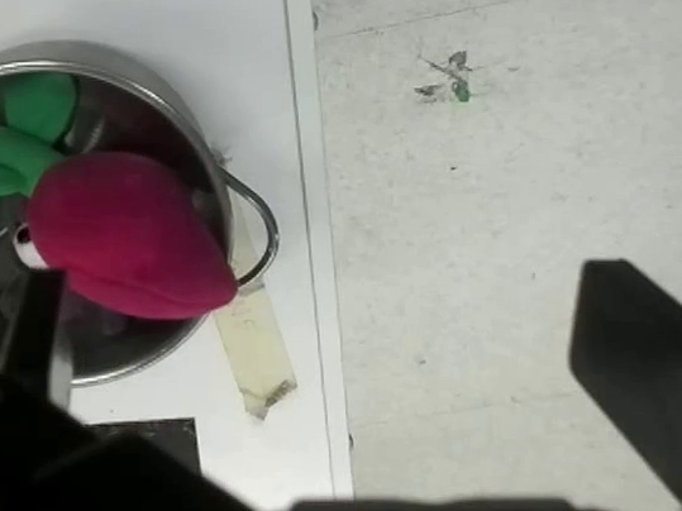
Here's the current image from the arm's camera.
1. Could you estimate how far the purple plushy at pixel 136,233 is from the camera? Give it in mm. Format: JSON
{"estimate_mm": 285}
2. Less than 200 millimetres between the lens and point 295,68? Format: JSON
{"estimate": false}
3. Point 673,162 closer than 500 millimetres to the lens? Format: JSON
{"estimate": false}
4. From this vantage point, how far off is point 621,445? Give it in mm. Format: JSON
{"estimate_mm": 1489}
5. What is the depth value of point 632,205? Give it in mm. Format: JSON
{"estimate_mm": 1306}
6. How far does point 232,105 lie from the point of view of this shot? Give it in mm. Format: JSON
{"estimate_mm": 340}
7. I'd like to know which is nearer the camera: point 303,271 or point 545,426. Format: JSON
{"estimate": "point 303,271"}
